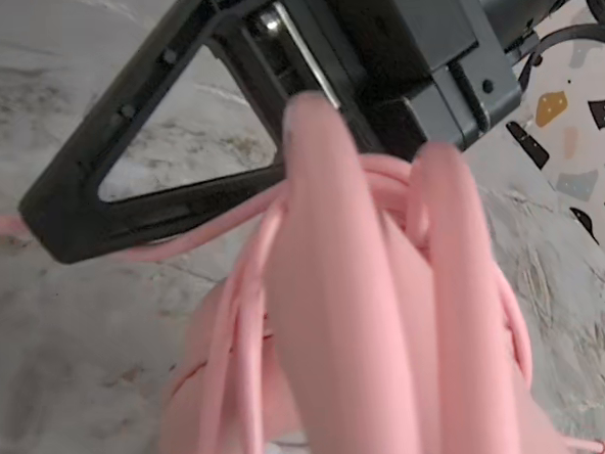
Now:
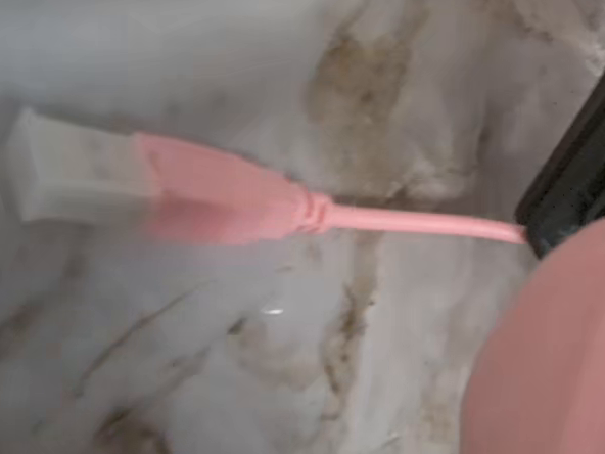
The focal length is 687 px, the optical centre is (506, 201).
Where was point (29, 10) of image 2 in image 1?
out of view
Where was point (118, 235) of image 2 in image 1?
out of view
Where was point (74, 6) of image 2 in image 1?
out of view
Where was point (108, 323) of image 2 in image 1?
out of view
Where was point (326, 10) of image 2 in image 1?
out of view
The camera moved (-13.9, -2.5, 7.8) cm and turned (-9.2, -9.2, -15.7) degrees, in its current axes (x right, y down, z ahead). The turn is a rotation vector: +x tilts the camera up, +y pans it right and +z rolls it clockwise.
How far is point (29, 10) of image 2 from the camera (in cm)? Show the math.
Same point in image 1: out of view, so can't triangulate
Depth ≈ 10.6 cm
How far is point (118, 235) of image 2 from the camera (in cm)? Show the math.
Same point in image 1: out of view, so can't triangulate
Depth ≈ 10.8 cm
